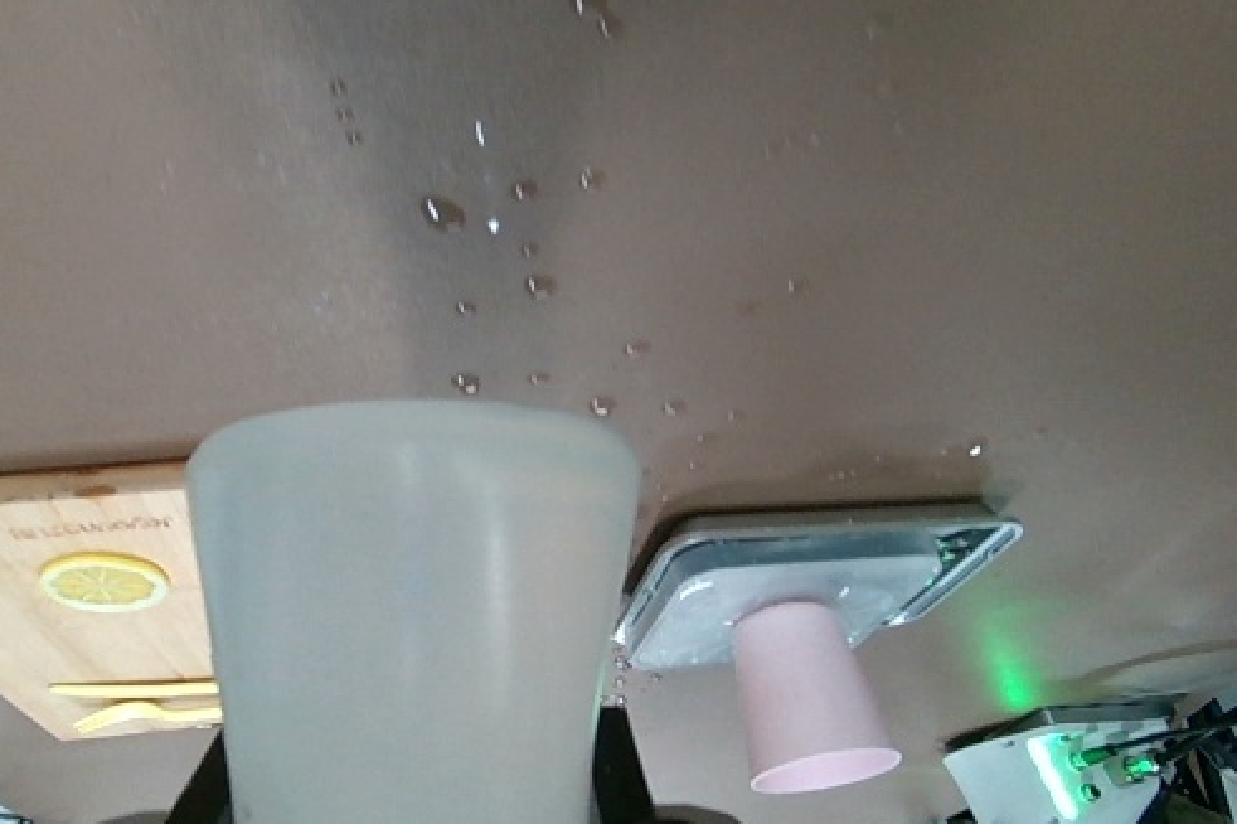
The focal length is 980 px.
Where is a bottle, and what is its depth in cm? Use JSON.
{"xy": [411, 671], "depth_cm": 11.2}
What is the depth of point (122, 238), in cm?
30.5
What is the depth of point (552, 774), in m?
0.120
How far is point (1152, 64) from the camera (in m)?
0.290
